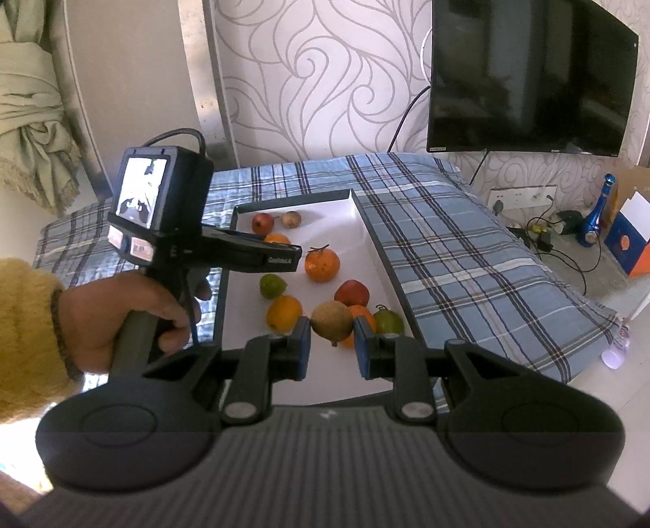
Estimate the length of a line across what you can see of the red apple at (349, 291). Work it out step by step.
True span: about 3.2 cm
Endpoints: (339, 287), (368, 300)
Span in pixels = sqrt((368 - 339)^2 + (300 - 287)^2) = 32 px
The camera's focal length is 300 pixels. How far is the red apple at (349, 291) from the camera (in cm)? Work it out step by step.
Distance from the camera = focal length * true span / span in pixels = 300 * 3.2 / 32 = 30.0 cm
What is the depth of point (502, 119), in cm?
62.9
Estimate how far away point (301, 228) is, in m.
0.428
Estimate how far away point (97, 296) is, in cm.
15.1
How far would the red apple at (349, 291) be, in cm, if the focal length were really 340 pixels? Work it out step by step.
Distance from the camera = focal length * true span / span in pixels = 340 * 3.2 / 32 = 34.0 cm
